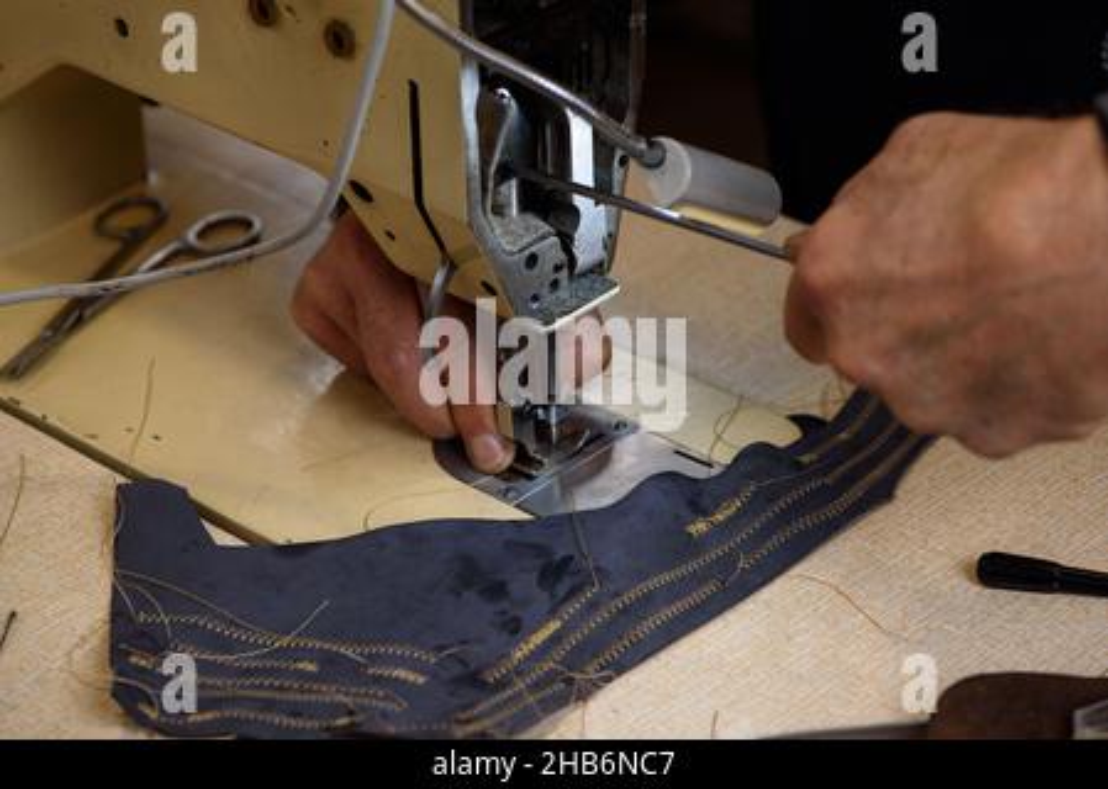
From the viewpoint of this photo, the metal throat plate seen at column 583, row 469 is 104 cm away.
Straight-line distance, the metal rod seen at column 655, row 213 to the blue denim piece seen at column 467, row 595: 15 cm.
